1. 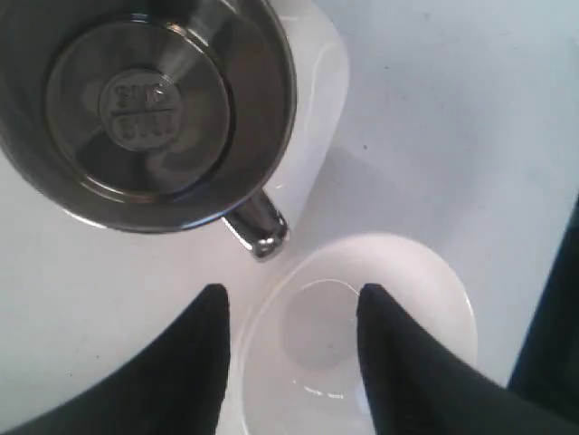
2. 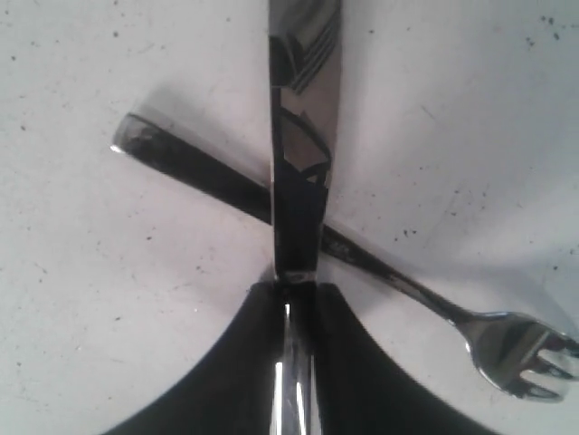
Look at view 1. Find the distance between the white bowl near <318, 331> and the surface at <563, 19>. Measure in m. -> I get 0.242 meters.
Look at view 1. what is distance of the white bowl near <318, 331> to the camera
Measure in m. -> 0.240 meters.
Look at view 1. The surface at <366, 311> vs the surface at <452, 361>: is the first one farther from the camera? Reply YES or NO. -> YES
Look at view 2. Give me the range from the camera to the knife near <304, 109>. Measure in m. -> Its depth is about 0.109 meters.
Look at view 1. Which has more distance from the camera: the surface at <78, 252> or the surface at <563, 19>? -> I'd go with the surface at <563, 19>.
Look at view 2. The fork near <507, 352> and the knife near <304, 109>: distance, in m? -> 0.092 meters
